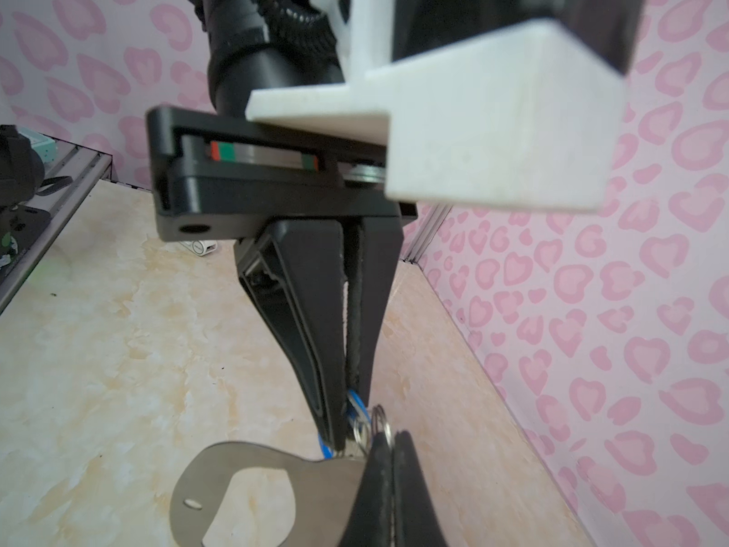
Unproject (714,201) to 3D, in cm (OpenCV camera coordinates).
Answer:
(50.7, -9.8, 40.0)

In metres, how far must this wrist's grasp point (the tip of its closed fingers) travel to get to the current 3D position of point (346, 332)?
0.04

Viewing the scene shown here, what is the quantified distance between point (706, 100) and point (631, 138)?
0.317 feet

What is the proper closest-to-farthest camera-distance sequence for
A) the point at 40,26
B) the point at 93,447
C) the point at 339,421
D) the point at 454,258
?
the point at 339,421 → the point at 93,447 → the point at 40,26 → the point at 454,258

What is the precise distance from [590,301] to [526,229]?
200mm

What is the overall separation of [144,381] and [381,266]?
1.149ft

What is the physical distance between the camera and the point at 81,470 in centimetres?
27.3

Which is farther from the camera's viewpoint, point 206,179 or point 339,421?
point 339,421

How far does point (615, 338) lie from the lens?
1.551ft

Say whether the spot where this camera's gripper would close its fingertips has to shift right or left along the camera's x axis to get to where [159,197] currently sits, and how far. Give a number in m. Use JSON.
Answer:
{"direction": "left", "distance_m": 0.066}

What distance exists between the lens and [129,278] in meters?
0.44

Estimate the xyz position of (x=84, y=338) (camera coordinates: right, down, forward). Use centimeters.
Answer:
(-29.6, 6.5, 35.4)

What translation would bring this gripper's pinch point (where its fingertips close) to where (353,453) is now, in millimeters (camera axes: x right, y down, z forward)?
(-11, 14, 24)

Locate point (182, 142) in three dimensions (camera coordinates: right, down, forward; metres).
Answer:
(-0.046, -0.031, 0.082)

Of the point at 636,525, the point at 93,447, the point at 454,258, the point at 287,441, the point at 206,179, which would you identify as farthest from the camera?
the point at 454,258

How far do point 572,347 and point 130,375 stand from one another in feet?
2.13

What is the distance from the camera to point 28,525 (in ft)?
0.79

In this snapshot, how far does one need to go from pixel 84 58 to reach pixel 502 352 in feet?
2.96

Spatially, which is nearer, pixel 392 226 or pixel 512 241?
pixel 392 226

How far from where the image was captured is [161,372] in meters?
0.36

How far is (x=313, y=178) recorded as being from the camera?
9.8 centimetres

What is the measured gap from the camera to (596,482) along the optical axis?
45.9 centimetres

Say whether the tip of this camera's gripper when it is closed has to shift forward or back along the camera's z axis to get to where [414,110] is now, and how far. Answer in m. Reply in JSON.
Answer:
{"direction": "back", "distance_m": 0.046}

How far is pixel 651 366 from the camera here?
1.401ft

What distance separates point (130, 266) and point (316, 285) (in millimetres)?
464

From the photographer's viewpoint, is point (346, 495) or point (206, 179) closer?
point (206, 179)

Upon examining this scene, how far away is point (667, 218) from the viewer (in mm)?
443
